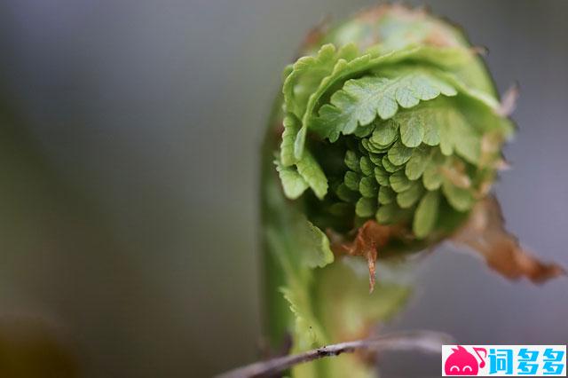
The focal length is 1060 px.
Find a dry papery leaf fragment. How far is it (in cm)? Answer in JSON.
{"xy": [501, 245], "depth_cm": 13.7}
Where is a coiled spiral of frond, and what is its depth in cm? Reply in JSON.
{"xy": [390, 126], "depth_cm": 11.4}
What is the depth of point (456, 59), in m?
0.125
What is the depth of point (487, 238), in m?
0.137
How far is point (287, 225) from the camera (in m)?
0.134
